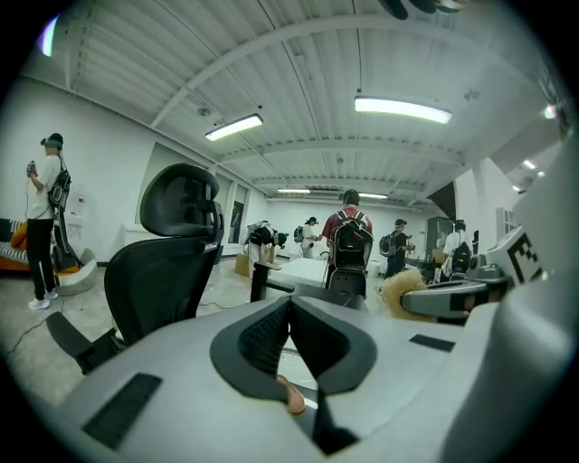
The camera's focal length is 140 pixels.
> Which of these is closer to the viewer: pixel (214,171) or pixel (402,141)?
pixel (402,141)
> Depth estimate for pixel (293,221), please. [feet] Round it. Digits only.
15
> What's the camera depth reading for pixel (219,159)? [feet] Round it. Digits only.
11
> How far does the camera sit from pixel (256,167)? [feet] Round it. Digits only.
12
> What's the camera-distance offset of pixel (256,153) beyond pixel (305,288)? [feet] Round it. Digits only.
7
